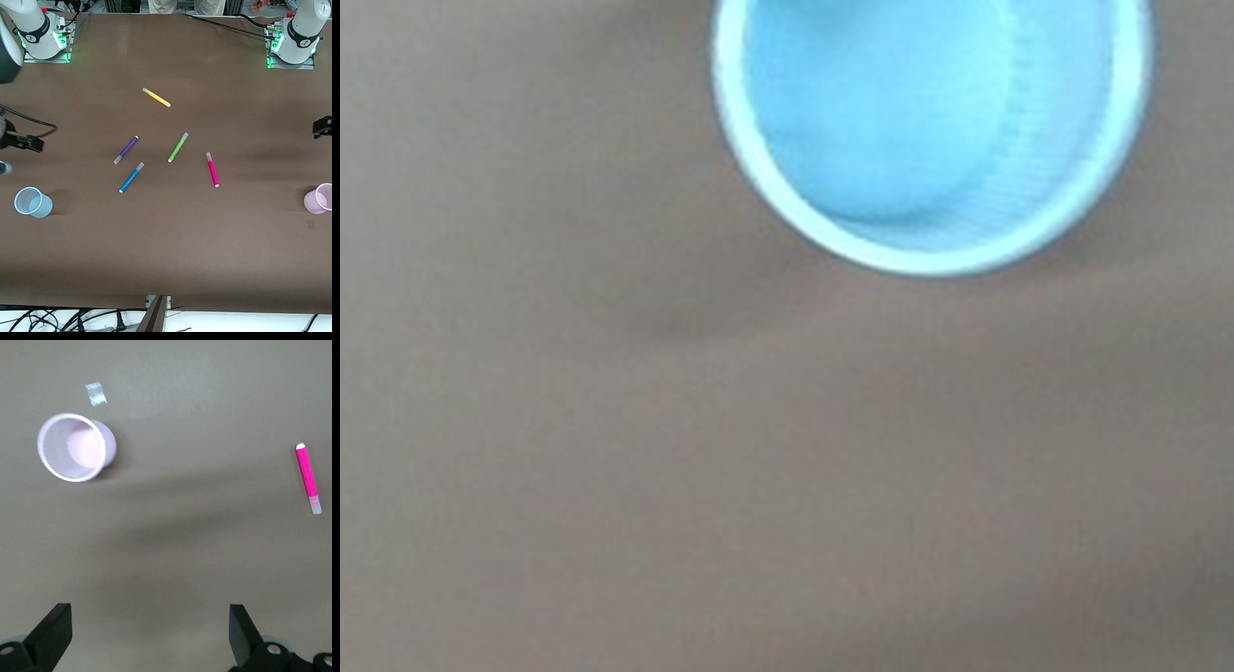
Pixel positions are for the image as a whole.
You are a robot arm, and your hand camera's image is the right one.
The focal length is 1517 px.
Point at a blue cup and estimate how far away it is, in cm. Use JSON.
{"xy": [931, 48], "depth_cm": 40.2}
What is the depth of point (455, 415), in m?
0.427
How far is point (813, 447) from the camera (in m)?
0.436
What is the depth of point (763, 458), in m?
0.436
